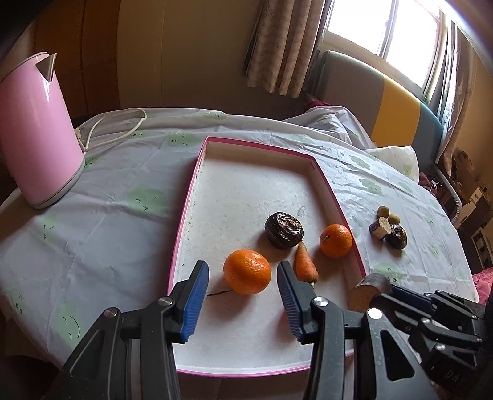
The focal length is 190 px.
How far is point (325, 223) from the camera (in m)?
0.242
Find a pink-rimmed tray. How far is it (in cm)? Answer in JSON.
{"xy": [240, 182], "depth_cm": 26.0}
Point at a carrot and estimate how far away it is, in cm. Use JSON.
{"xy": [305, 271], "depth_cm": 16.8}
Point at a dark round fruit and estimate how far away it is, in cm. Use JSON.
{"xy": [283, 228], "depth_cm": 18.8}
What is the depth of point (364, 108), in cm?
79.2
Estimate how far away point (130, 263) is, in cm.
15.9
